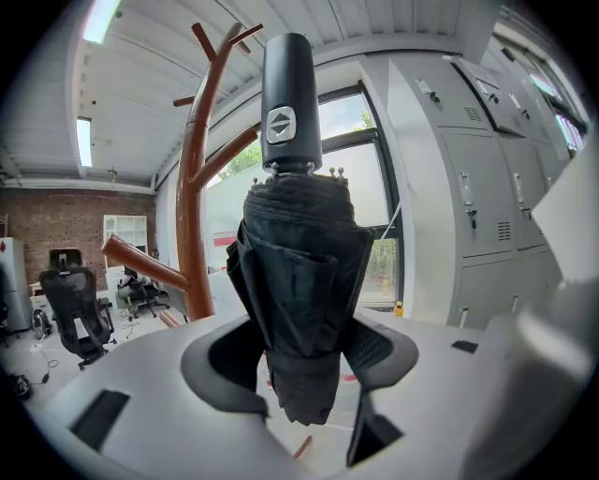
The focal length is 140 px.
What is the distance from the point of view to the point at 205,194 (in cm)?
202.8

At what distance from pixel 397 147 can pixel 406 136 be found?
21.3 centimetres

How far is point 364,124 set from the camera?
1021 millimetres

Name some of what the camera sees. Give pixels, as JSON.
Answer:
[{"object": "umbrella", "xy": [299, 282]}]

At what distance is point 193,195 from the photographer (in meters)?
0.131

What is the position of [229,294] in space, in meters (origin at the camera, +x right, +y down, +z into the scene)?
(-0.502, 0.393, 0.913)

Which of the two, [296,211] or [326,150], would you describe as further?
[326,150]

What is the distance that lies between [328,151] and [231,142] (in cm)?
128.1

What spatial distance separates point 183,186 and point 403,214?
113.8 centimetres

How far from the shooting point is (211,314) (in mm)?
138

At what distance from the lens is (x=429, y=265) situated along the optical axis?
507mm

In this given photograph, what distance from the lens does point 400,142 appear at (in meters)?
0.641

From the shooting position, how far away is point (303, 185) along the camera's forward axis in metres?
0.067

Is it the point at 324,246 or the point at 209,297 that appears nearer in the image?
the point at 324,246

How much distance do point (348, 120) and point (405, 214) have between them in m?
1.040

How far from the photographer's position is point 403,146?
23.82 inches

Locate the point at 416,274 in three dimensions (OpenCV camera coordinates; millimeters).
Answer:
(667, 196, 662)

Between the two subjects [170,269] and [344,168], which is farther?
[344,168]
